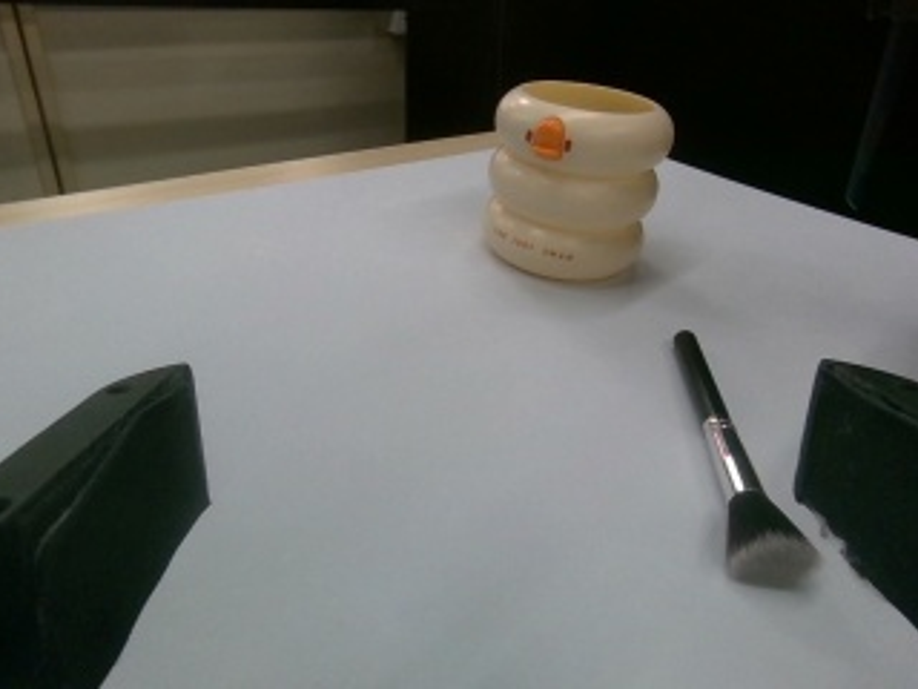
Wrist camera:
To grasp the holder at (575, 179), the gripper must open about 9.8 centimetres.
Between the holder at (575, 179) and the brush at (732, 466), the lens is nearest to the brush.
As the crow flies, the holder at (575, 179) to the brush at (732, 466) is 17.6 centimetres.
